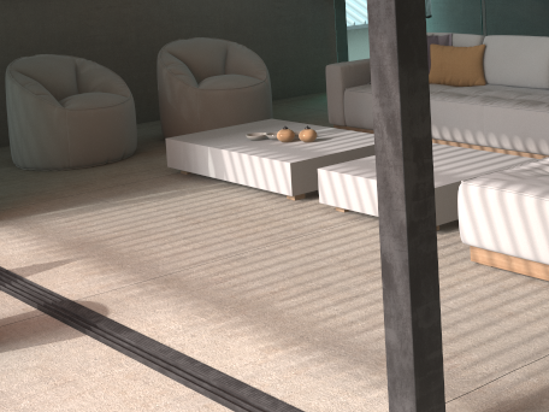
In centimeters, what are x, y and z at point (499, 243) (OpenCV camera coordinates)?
(101, 18, 480)

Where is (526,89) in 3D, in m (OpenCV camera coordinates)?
(1.83, -0.82, 7.59)

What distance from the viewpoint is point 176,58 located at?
8.83 metres

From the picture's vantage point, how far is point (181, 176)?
747 cm

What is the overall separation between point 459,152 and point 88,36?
4.28 metres

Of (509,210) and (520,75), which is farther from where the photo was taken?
(520,75)

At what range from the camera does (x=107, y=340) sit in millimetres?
4506

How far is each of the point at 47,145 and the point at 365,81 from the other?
7.99ft

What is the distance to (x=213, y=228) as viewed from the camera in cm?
606

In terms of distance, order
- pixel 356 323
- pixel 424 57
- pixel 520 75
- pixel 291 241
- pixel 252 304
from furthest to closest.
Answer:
pixel 520 75, pixel 291 241, pixel 252 304, pixel 356 323, pixel 424 57

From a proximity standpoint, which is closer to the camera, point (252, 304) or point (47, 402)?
point (47, 402)

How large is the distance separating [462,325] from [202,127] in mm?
4566

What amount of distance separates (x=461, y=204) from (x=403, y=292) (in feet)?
6.04

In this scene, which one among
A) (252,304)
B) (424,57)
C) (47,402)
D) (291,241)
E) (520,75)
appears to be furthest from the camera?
(520,75)

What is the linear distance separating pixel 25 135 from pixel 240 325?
3946 millimetres

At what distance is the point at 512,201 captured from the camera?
15.4ft

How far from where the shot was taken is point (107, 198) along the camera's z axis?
23.0ft

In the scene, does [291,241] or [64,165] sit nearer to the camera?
[291,241]

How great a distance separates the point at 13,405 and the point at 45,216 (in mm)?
2739

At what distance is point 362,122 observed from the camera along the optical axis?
26.7 feet

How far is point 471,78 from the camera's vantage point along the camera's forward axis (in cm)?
796

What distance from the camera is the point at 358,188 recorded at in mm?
5908

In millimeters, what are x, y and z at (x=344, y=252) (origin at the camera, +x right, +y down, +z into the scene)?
(352, 228, 5402)
